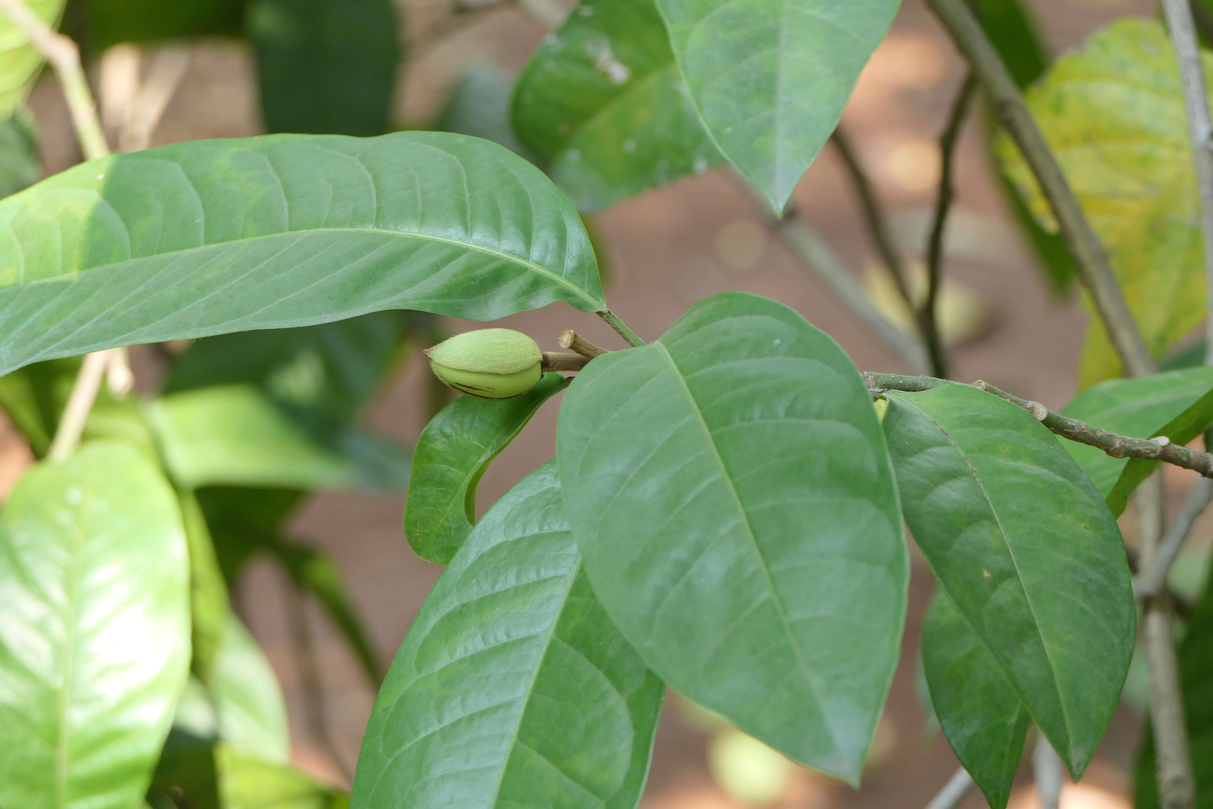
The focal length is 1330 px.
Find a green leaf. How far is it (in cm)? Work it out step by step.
Position in the image: (742, 522)
Opposite edges: (673, 329), (841, 776)
Size in the image = sqrt((841 - 673)^2 + (776 - 329)^2) = 478 px
True size: about 10.3 cm
Distance = focal length * true size / size in the image = 1330 * 10.3 / 478 = 28.7 cm
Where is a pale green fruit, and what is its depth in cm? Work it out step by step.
Position in the image: (488, 363)
Opposite edges: (429, 360), (540, 365)
Size in the image = sqrt((540 - 429)^2 + (365 - 360)^2) = 111 px
True size: about 2.9 cm
Distance = focal length * true size / size in the image = 1330 * 2.9 / 111 = 34.7 cm
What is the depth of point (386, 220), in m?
0.364
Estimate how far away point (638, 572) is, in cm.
28.4
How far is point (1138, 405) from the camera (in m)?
0.420
